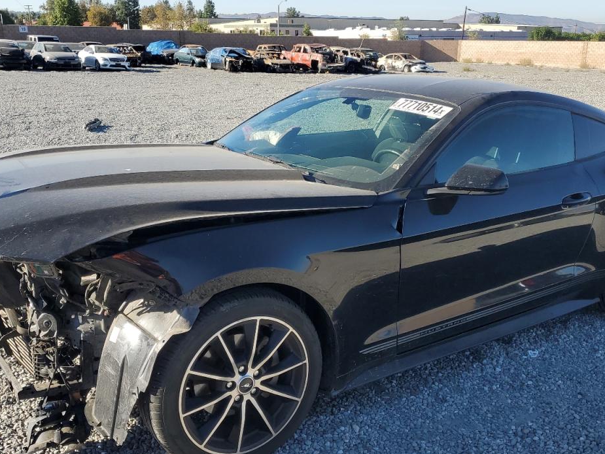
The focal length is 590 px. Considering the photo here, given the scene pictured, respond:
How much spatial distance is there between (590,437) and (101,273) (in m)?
2.45

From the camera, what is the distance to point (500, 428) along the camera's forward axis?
9.76 ft

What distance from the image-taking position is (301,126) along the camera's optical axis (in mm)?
3770

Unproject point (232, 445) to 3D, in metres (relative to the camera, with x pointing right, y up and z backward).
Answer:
(-0.31, -0.96, -2.57)

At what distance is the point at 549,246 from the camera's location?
3.47 meters

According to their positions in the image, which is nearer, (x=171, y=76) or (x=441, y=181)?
(x=441, y=181)

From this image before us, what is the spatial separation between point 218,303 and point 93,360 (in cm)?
63

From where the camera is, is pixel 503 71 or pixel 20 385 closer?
pixel 20 385

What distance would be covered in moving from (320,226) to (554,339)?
7.14 ft

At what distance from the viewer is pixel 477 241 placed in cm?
311

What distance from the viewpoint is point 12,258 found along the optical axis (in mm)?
2134

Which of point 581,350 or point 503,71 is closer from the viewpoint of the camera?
point 581,350

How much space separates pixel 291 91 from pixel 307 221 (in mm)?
18031

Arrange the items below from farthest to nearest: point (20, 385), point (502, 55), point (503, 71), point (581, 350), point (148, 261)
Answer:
1. point (502, 55)
2. point (503, 71)
3. point (581, 350)
4. point (20, 385)
5. point (148, 261)

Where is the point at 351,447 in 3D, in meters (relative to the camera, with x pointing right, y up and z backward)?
(0.23, -1.05, -2.80)

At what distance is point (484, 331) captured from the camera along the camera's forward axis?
132 inches

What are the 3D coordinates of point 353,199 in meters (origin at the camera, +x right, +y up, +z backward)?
(0.24, 0.13, -2.78)

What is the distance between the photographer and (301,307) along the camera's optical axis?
2.70 metres

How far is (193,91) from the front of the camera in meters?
19.6

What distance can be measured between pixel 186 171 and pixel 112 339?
0.99m

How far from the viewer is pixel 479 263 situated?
3.15m

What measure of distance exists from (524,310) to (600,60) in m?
45.6

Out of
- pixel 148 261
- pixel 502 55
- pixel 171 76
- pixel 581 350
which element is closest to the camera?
pixel 148 261
